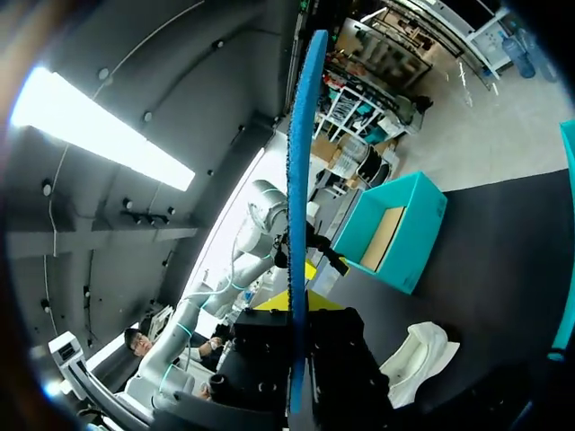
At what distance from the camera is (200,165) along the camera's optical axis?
12.498 ft

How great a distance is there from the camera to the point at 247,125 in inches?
186.47

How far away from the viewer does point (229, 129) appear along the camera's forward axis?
4028 mm

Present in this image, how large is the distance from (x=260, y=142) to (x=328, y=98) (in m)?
2.442

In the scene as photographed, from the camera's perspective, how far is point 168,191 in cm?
307.3

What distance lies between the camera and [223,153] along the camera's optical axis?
14.764 ft

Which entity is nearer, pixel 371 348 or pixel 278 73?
pixel 371 348

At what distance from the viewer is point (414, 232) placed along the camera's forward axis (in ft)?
1.326

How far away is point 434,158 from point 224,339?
6103 mm

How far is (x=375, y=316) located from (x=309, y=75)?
59.0cm

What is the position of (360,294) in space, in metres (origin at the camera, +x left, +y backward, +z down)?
(-0.221, -0.630, 0.266)

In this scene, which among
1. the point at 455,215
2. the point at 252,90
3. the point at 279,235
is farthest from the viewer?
the point at 252,90

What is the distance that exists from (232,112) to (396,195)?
169.84 inches

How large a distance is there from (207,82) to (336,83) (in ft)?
7.011

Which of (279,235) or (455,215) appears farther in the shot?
(455,215)

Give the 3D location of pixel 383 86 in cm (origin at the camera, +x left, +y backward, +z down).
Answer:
(-140.4, -236.7, -227.7)

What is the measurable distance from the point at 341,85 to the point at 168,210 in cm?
416.1

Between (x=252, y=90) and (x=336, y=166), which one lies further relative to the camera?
(x=252, y=90)

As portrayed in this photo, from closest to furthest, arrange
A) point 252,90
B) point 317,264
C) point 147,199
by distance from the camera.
1. point 317,264
2. point 147,199
3. point 252,90

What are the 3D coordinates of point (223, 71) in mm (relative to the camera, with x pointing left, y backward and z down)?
(1348, -2330, -2633)

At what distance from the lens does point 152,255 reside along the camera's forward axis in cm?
346.4

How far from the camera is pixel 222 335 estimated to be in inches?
169.99

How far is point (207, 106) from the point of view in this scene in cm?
269.4
